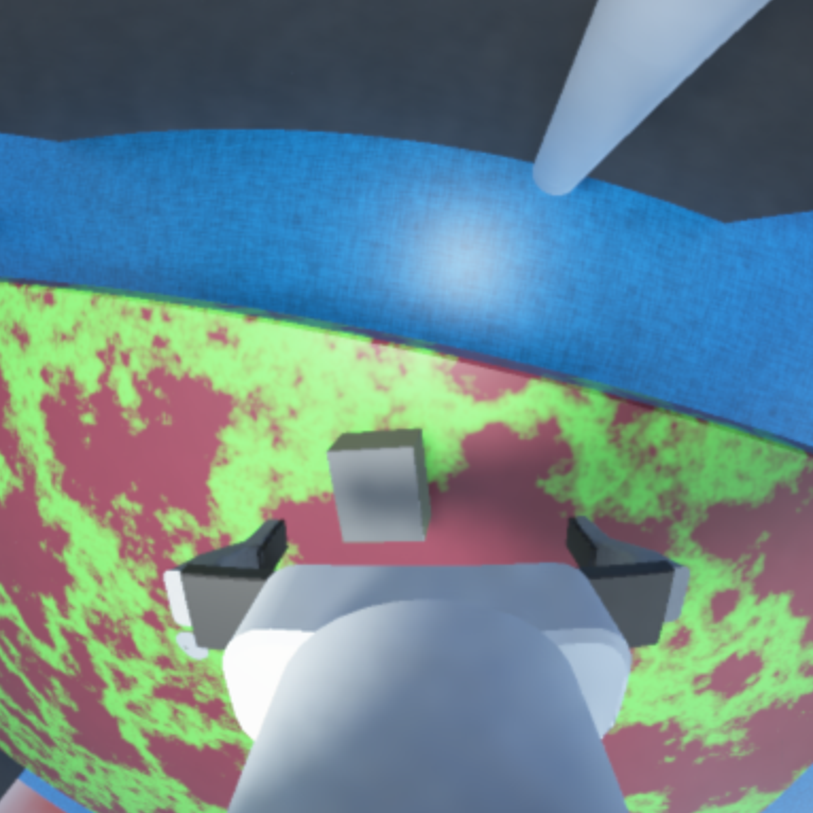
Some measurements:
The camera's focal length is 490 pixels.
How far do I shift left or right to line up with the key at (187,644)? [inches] 7.2 inches to the left
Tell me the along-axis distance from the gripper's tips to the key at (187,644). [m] About 0.137 meters
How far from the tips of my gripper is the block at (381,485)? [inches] About 2.9 inches
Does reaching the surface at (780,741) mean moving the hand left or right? Right
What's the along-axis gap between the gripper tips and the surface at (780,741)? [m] About 0.086 meters
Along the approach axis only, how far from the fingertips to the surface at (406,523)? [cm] About 7.1 centimeters
